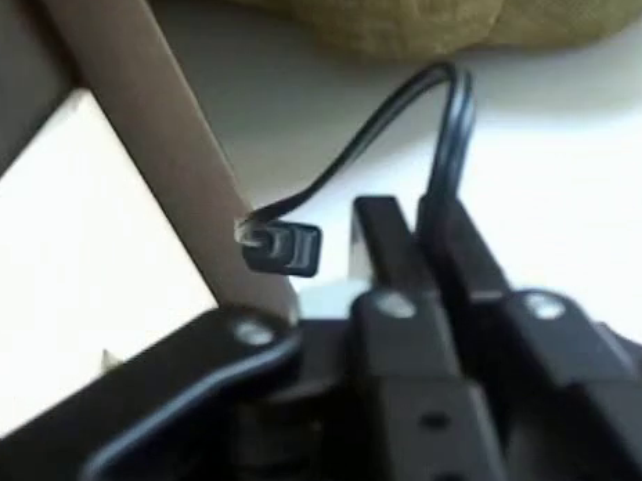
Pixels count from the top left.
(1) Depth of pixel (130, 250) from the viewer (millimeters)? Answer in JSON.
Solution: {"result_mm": 441}
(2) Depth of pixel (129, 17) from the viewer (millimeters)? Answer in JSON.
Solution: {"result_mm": 386}
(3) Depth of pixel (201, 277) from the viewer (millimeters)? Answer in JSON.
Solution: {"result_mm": 490}
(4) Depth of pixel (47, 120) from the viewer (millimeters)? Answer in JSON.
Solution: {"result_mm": 393}
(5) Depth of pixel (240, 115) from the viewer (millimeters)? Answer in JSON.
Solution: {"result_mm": 782}
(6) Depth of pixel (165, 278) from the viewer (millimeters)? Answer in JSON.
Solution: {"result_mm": 463}
